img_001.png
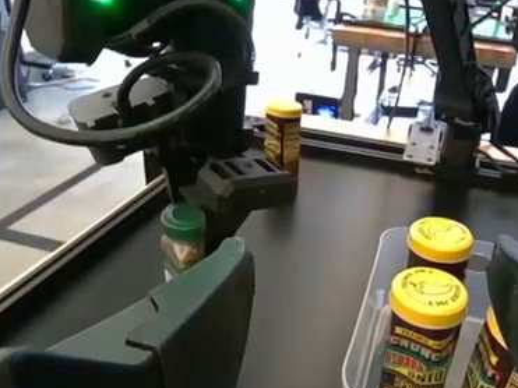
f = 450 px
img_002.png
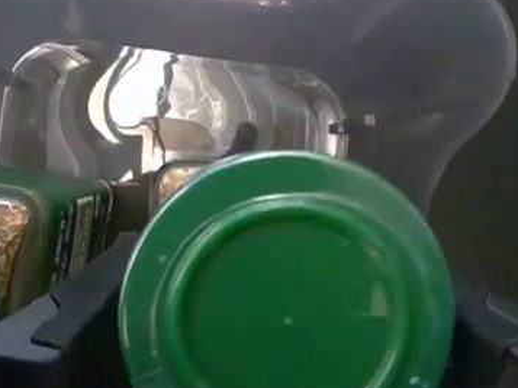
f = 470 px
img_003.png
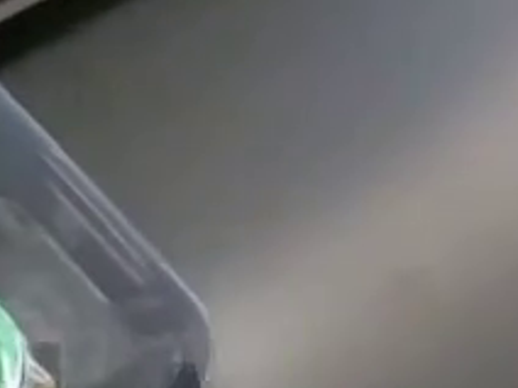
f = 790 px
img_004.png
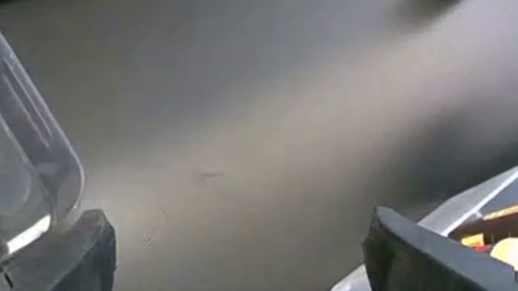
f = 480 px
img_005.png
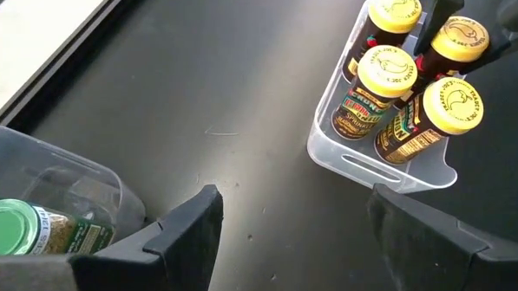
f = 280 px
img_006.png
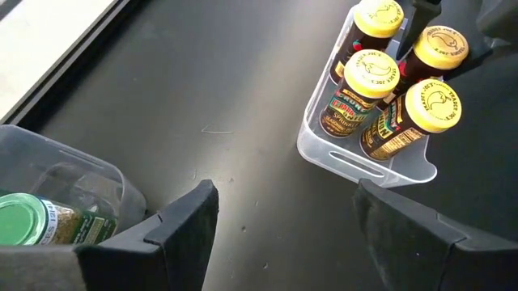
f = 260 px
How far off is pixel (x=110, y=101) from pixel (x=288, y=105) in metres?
Approximately 0.23 meters.
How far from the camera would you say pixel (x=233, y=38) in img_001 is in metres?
0.29 meters or so.
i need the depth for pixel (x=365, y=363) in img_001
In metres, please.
The camera is 0.36 meters from pixel (x=365, y=363) in img_001.
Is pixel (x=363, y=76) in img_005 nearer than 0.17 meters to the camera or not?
no
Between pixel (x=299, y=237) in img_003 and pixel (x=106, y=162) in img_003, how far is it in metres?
~0.09 meters
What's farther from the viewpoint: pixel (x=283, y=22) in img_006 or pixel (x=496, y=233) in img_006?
I'd go with pixel (x=283, y=22) in img_006.
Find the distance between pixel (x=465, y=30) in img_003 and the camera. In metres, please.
It's about 0.39 meters away.
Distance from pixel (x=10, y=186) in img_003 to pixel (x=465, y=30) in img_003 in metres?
It comes to 0.23 meters.
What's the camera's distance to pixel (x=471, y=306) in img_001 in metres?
I'd say 0.40 meters.
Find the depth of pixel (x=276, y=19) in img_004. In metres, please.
Approximately 0.42 meters.
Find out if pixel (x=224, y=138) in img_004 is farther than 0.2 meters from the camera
yes
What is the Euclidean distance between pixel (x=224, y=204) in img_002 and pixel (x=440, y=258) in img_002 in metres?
roughly 0.03 meters
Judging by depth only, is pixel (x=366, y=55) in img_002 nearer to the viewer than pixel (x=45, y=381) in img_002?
no
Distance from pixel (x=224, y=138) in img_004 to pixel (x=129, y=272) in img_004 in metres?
Around 0.12 meters.
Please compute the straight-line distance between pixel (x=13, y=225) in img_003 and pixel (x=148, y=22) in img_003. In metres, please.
Around 0.11 meters, point to point.
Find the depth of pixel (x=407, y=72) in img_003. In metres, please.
Close to 0.38 meters.
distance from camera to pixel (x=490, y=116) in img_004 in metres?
The camera is 0.48 meters from pixel (x=490, y=116) in img_004.
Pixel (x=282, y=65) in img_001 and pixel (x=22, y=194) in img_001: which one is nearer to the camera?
Pixel (x=22, y=194) in img_001 is nearer.
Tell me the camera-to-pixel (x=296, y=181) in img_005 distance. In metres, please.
Its depth is about 0.32 meters.
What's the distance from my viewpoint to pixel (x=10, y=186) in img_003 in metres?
I'd say 0.31 meters.
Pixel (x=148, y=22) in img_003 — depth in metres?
Close to 0.37 meters.
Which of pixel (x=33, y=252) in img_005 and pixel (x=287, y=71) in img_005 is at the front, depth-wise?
The closer one is pixel (x=33, y=252) in img_005.
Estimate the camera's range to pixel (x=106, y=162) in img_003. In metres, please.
Its depth is about 0.34 meters.
